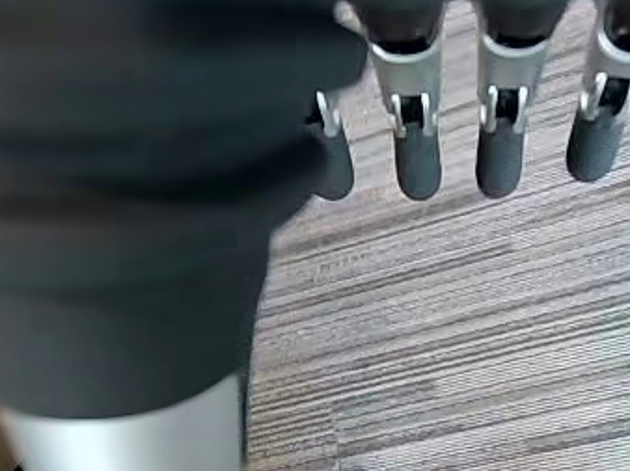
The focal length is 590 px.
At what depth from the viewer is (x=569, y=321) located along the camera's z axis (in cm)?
57.0

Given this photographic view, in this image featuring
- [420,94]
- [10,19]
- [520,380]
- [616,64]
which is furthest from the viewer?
[520,380]

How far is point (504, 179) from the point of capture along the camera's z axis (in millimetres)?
210

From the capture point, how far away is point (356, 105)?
2.436 ft

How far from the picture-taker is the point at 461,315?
61.2 centimetres

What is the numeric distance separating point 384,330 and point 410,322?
0.101 ft

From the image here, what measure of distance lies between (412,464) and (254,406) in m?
0.196

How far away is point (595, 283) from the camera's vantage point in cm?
57.1

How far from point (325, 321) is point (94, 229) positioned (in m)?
0.623

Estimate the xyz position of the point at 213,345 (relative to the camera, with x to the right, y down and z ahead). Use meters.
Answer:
(-0.013, 0.014, 0.076)

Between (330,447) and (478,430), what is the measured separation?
16.2cm

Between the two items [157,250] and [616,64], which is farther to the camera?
[616,64]

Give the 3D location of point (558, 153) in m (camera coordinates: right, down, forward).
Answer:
(0.265, -0.090, 0.628)

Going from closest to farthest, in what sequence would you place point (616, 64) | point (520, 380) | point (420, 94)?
point (616, 64)
point (420, 94)
point (520, 380)

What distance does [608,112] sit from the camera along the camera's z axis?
15.1 centimetres

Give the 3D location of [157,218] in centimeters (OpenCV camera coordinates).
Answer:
(-1.5, -0.1, 5.8)

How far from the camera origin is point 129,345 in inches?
2.53

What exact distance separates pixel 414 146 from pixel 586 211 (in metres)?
0.483

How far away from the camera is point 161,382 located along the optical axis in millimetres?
72

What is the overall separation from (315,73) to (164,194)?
0.061ft

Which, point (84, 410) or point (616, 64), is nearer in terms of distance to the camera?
point (84, 410)

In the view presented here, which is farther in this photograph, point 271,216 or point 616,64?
point 616,64

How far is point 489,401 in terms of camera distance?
1.884 ft
